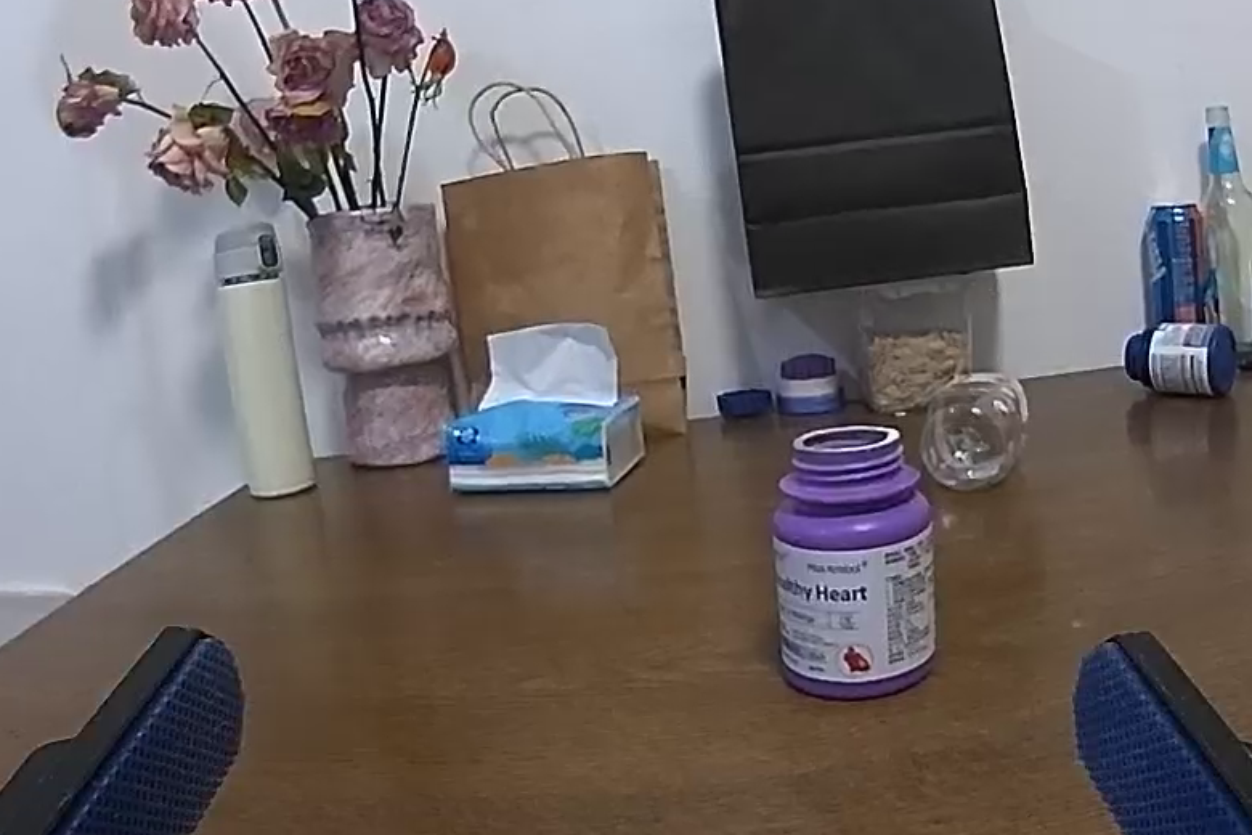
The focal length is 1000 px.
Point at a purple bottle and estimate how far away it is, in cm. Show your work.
Location: (853, 548)
Endpoints: (847, 426), (859, 696)
Apparent span = √((859 - 847)² + (696 - 426)²) = 270 px
True span ≈ 10.5 cm
Distance = focal length · true span / apparent span = 1000 · 10.5 / 270 = 38.9 cm
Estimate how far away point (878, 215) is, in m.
0.821
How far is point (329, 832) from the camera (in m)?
0.297
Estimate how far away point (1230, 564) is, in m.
0.418
